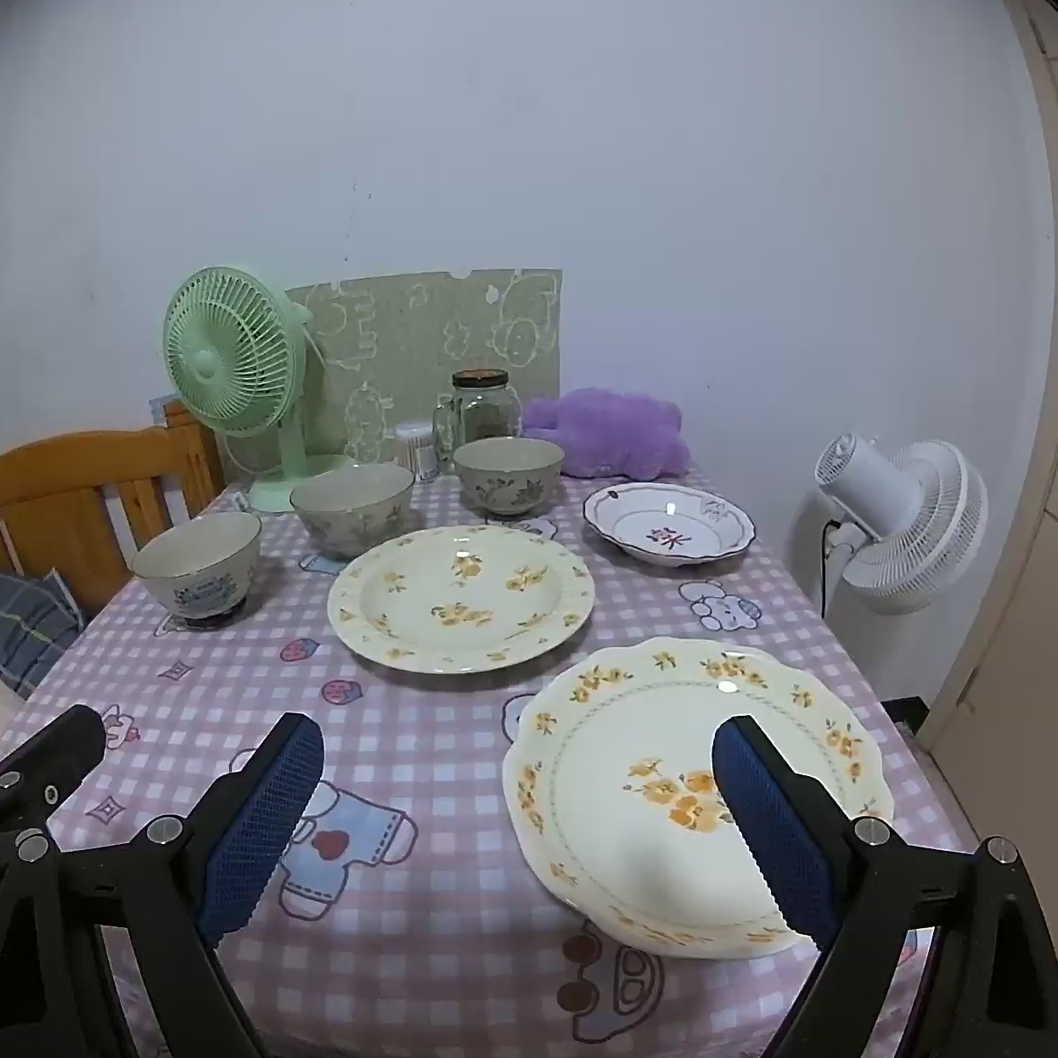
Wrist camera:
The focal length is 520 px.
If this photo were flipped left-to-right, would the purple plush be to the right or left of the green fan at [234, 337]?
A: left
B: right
A
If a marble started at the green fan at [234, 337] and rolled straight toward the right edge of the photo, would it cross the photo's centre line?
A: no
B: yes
B
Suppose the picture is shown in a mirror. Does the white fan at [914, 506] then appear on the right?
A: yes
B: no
B
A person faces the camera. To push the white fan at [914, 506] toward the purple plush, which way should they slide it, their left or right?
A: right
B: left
A
